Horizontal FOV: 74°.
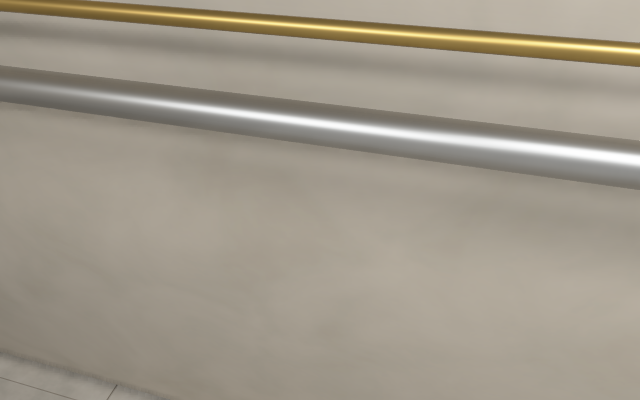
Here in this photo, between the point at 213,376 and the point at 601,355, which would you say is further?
the point at 213,376

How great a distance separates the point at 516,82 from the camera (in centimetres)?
63.7

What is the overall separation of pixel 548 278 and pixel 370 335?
46.4cm

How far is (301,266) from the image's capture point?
3.335 ft

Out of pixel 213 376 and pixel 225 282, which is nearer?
pixel 225 282

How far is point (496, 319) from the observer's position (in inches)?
37.59

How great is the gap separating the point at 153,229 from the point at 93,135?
0.892ft

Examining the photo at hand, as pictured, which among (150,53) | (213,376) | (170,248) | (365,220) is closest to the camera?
(150,53)

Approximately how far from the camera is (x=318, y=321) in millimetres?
1134

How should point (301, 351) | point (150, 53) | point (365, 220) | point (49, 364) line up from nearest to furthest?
1. point (150, 53)
2. point (365, 220)
3. point (301, 351)
4. point (49, 364)

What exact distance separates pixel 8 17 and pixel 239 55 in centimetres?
46.7

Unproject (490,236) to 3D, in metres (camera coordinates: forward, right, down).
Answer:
(0.820, 0.330, 0.071)

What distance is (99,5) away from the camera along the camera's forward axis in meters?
0.562

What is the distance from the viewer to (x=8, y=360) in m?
1.856

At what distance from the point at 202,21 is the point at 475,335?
2.915 ft

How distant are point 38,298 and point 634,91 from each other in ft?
5.732

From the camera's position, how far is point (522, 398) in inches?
43.63

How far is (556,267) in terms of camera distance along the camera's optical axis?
2.706 feet

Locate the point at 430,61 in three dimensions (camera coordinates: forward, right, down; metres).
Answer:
(0.650, 0.170, -0.213)

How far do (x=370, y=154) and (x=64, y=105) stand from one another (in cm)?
50.8

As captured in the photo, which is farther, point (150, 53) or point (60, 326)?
point (60, 326)

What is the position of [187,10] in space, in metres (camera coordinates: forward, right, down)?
(0.537, -0.168, -0.240)

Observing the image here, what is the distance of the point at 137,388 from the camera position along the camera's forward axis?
1739mm
